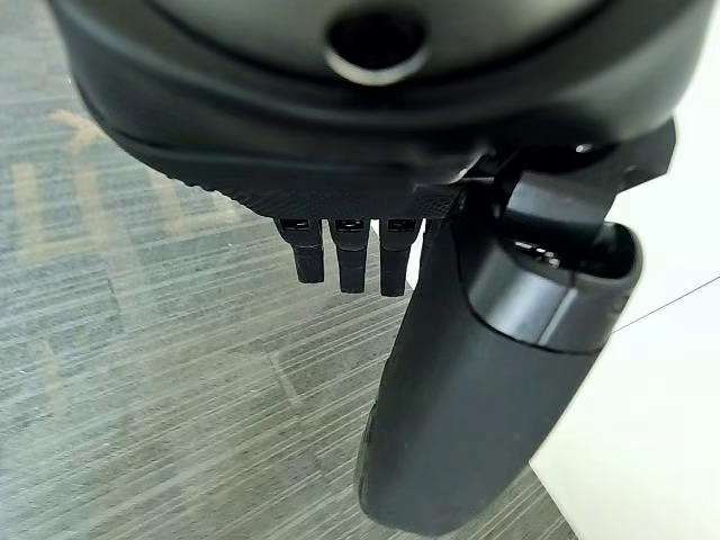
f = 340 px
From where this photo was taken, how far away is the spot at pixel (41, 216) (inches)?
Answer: 27.0
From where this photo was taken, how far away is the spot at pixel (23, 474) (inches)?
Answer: 20.4
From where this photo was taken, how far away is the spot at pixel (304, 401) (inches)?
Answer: 27.2
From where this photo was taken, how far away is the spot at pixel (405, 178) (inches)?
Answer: 2.5
